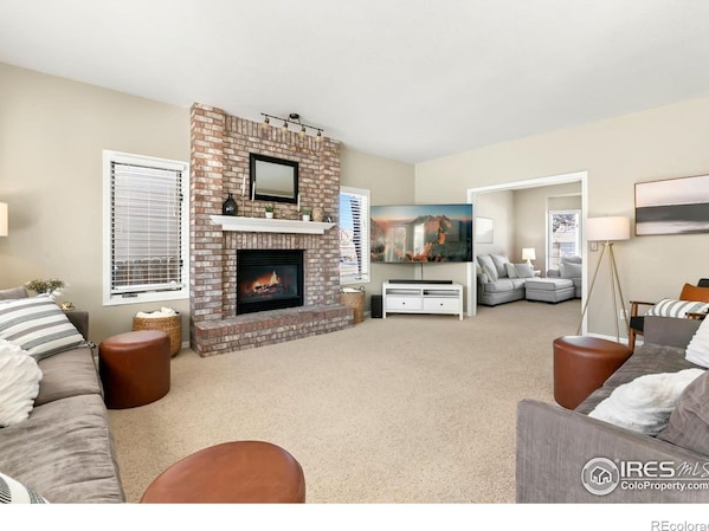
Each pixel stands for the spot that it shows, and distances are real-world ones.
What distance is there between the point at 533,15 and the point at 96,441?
3.35 m

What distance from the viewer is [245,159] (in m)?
4.13

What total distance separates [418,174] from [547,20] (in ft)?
12.9

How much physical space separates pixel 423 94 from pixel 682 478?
3.47 meters

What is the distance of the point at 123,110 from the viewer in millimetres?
3369

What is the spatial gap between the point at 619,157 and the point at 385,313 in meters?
3.64

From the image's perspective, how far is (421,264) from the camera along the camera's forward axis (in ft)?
20.1

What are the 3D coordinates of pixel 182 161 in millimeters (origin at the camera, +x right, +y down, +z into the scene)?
(-1916, -1161, 3743)

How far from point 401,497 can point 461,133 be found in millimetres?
4448

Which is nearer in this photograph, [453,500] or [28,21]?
[453,500]

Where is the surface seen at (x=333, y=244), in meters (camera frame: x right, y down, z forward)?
(-0.32, -0.31, 4.96)

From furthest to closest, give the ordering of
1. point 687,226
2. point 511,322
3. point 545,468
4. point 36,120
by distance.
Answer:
point 511,322 > point 687,226 > point 36,120 > point 545,468

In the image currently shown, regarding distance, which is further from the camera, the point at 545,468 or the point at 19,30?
the point at 19,30

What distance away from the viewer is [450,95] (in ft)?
11.5

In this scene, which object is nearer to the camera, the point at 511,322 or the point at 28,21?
the point at 28,21

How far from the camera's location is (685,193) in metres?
3.68

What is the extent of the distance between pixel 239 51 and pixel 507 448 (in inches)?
130

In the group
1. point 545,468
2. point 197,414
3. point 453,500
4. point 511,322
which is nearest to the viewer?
point 545,468

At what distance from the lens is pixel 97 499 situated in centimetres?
94

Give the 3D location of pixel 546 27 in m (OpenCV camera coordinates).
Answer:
(1.36, -1.69, 2.44)

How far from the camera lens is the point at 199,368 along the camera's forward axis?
10.2 feet

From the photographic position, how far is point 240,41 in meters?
2.56

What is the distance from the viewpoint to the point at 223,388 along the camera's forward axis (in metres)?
2.64
